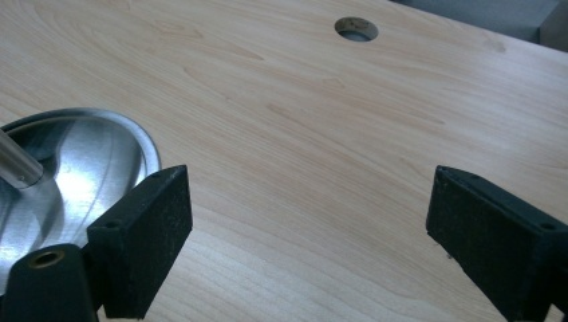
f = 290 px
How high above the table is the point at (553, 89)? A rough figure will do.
0 centimetres

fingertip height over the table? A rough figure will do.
8 centimetres

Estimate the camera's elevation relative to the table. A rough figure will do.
18 centimetres

